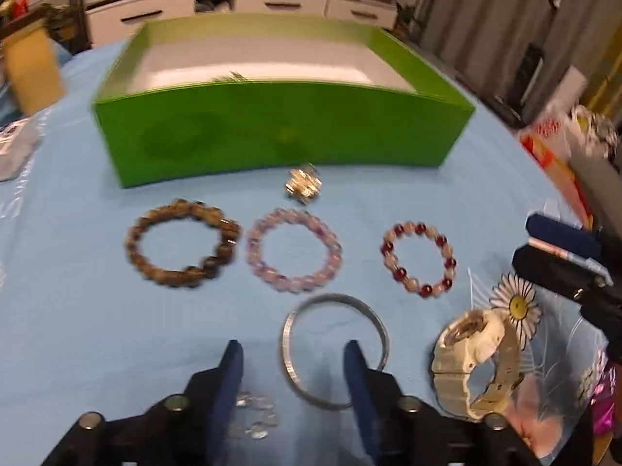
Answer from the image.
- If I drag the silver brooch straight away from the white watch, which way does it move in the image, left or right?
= left
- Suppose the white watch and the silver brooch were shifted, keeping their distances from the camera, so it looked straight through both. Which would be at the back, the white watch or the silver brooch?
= the silver brooch
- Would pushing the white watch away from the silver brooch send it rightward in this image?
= yes
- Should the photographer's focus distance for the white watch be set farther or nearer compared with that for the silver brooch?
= nearer
